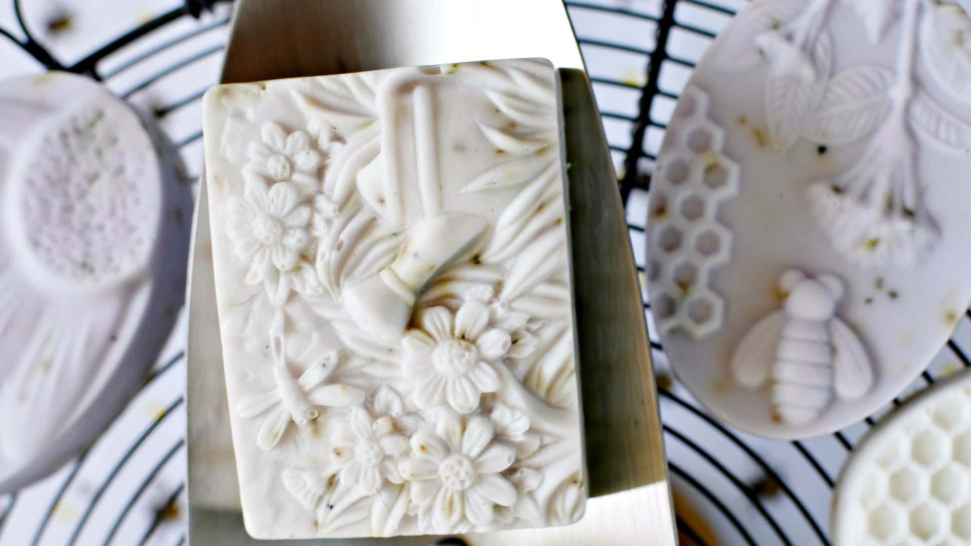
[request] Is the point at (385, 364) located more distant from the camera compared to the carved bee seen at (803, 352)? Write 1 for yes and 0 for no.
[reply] 0
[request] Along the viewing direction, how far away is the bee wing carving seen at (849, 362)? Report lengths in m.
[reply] Its depth is about 0.168 m.
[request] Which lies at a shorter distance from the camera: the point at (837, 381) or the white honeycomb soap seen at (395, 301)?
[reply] That's the white honeycomb soap seen at (395, 301).
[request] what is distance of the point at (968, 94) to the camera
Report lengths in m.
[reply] It's about 0.168 m away.
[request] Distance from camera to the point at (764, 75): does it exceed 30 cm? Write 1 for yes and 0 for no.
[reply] 0
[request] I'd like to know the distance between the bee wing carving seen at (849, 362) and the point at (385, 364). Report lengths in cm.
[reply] roughly 9.4 cm
